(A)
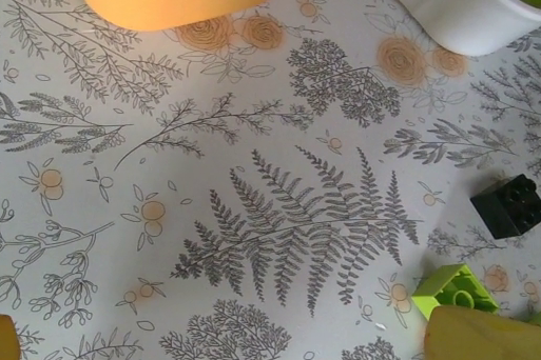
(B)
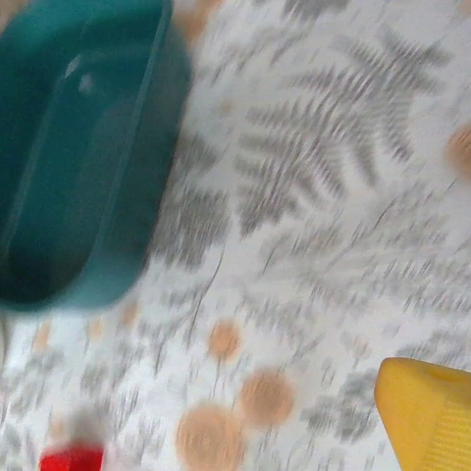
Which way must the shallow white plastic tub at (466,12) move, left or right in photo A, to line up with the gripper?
left
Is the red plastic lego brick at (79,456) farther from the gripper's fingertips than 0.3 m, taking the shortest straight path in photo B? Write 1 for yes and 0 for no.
0
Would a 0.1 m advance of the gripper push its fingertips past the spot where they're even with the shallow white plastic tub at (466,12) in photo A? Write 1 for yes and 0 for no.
0
